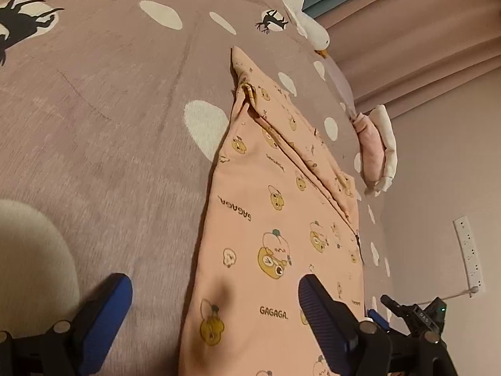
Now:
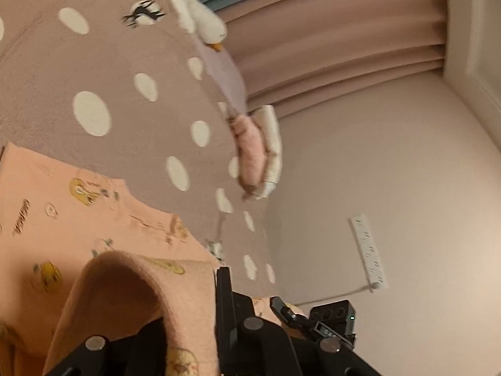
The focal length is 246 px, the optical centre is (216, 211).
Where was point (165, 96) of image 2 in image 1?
[303, 93]
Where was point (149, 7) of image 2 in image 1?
[274, 15]
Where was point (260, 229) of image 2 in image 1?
[378, 224]
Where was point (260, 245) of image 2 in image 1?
[380, 239]
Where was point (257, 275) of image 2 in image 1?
[379, 263]
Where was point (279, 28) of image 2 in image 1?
[372, 32]
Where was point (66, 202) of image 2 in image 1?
[269, 154]
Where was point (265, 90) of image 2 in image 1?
[369, 94]
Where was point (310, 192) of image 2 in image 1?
[418, 195]
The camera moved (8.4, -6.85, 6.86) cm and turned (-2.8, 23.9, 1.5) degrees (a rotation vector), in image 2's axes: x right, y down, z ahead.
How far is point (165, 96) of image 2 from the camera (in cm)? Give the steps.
In image 1: (303, 93)
Lens distortion: too large to triangulate
Depth by eye ≈ 47.3 cm
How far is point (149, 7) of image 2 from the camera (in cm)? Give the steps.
In image 1: (274, 15)
Lens distortion: too large to triangulate
Depth by eye ≈ 36.6 cm
